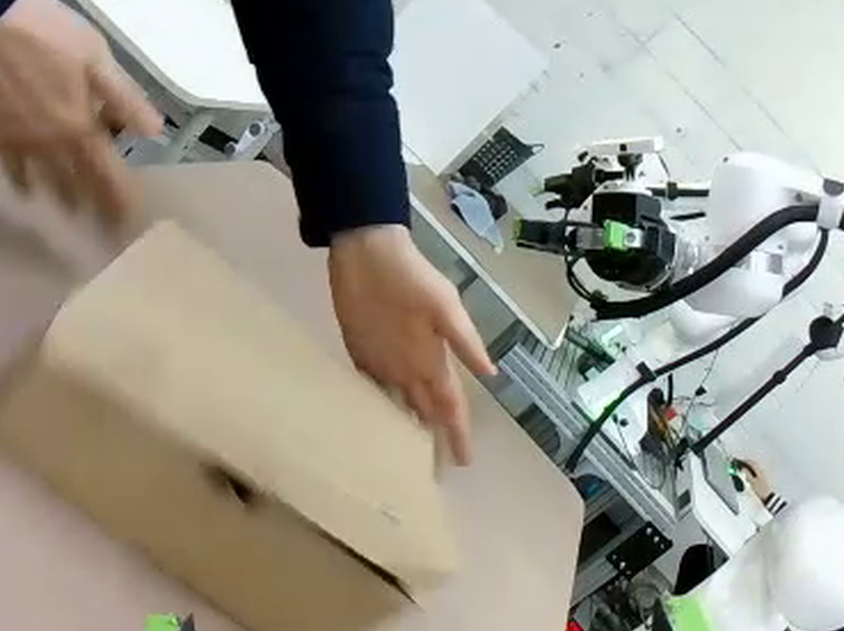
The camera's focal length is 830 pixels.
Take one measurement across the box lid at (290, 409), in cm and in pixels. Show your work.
Physical size: about 25.3 cm
Edge pixels: (95, 279), (443, 511)
Size in pixels = sqrt((443 - 95)^2 + (511 - 279)^2) = 418 px
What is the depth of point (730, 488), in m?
2.24
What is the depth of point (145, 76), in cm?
100.6
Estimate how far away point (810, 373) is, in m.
3.18
